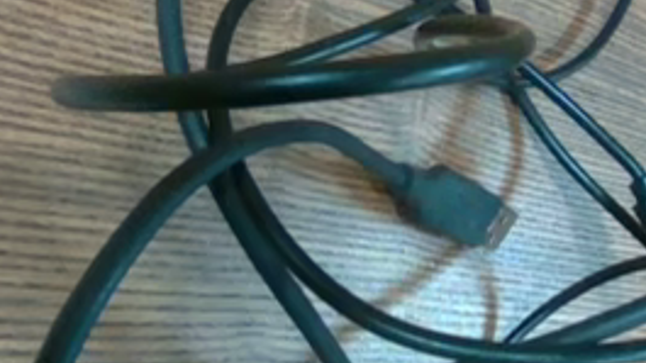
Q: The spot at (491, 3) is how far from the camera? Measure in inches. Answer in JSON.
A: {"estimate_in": 8.0}
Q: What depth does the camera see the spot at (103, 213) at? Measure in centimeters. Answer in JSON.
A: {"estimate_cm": 14.8}
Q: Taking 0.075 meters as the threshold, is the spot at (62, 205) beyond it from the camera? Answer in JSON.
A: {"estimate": true}
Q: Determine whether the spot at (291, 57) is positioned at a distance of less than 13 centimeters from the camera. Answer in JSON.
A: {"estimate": false}
